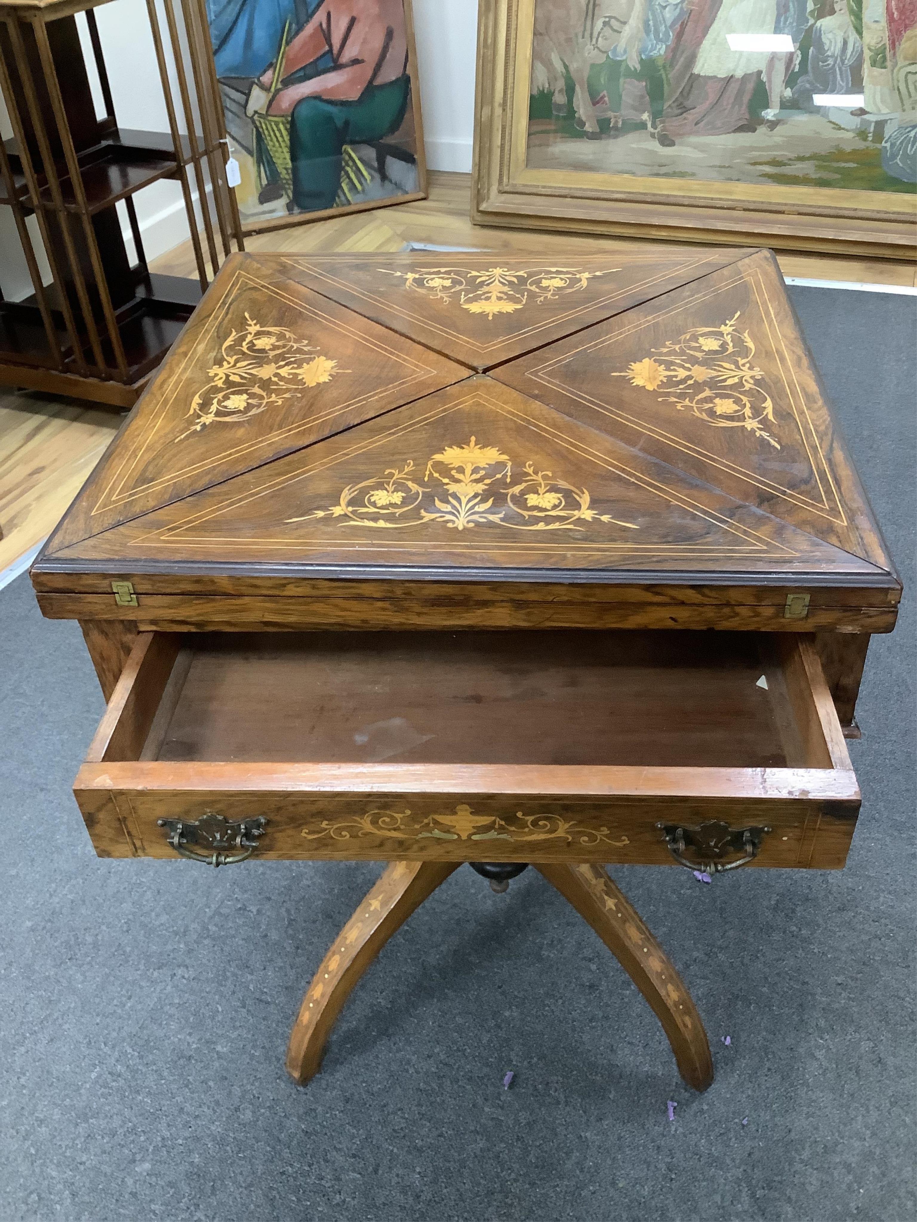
Do you know how wide the inlaid rosewood table top is in cm? Round it. Write numbers in words.
Answer: fifty-six centimetres
Can you tell how far the inlaid rosewood table top is from the camera in cm? Round it. Write numbers in words.
Answer: one hundred three centimetres
Guess the length of the triangular fold-over flap located at (x=469, y=506). Report lengths in cm. Round it. Write numbers in words.
Answer: fifty-two centimetres
